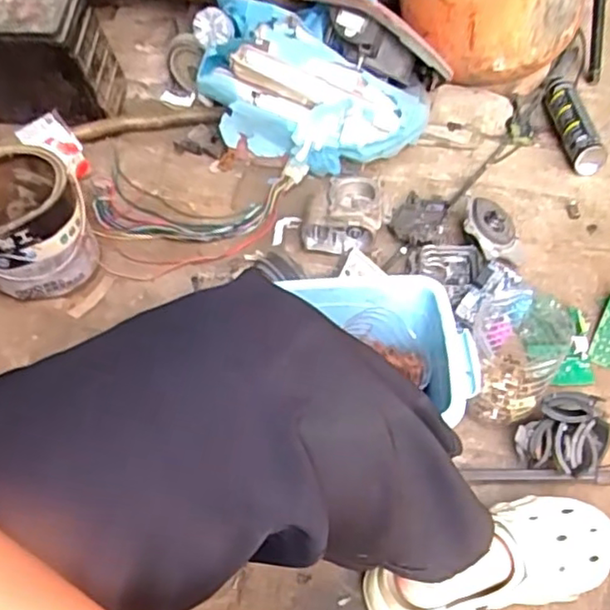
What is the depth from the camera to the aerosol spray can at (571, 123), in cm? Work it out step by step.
Edges: (552, 83), (595, 174)
Physical span across the line of sight ≈ 16.7 cm
Span in the image = sqrt((595 - 552)^2 + (174 - 83)^2) = 101 px
Focal length ≈ 630 px
Depth = focal length * physical span / span in the image = 630 * 16.7 / 101 = 104.2 cm
